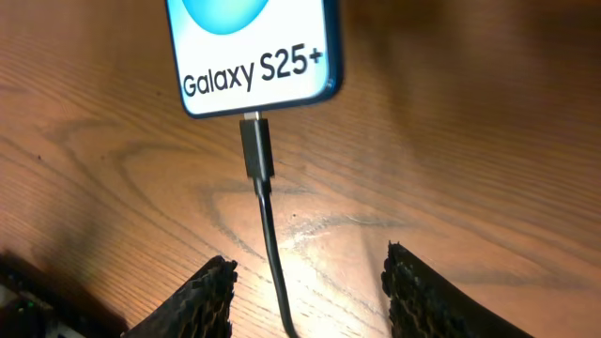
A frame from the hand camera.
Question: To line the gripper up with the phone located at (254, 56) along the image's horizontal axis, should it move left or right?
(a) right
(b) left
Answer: (b) left

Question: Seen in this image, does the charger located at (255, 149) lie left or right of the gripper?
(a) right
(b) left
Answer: (b) left

